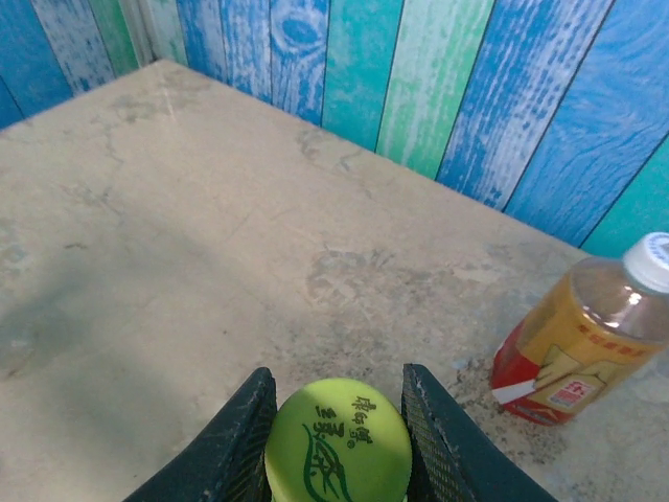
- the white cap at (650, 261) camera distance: 21.4 centimetres
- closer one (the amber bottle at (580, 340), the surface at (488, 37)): the amber bottle at (580, 340)
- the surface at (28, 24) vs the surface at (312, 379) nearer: the surface at (312, 379)
